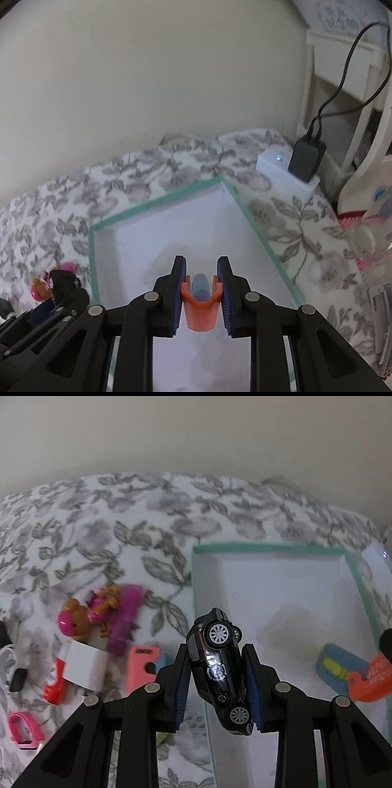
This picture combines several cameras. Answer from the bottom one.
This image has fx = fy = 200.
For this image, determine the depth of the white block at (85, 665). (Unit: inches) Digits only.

6.6

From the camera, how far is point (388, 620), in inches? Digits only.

8.4

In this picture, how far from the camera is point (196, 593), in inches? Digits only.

9.0

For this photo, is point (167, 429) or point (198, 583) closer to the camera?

point (198, 583)

